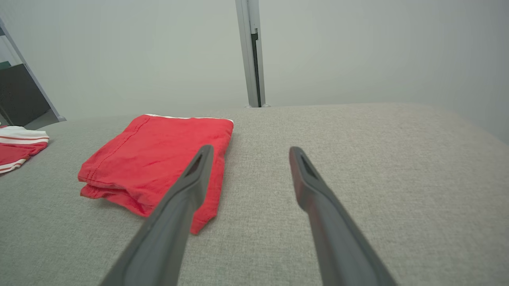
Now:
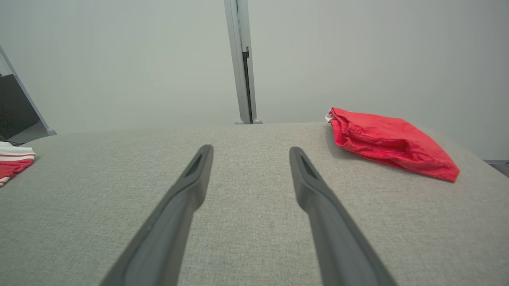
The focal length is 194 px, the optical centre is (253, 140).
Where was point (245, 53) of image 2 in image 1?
[254, 35]
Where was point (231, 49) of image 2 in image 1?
[240, 31]
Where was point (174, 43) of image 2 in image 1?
[181, 26]
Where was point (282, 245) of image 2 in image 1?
[300, 219]
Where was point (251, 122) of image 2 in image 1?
[260, 106]
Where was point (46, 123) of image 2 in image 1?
[57, 111]
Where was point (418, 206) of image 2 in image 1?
[438, 183]
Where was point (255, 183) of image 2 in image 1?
[269, 161]
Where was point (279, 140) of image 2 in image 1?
[292, 121]
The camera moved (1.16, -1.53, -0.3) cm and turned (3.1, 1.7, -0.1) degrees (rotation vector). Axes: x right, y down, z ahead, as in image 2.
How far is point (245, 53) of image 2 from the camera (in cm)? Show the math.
Same point in image 1: (254, 35)
Lens distortion: small
Without the rotation = (254, 35) rotated by (-3.1, -1.7, 0.1) degrees = (248, 48)
Parallax in y = 48 - 53 = -5 px, too small to triangulate
Depth ≈ 62.5 cm
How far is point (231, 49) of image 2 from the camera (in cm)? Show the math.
Same point in image 1: (240, 31)
Lens distortion: small
Without the rotation = (240, 31) rotated by (-3.1, -1.7, 0.1) degrees = (235, 44)
Parallax in y = 44 - 49 = -5 px, too small to triangulate
Depth ≈ 61.6 cm
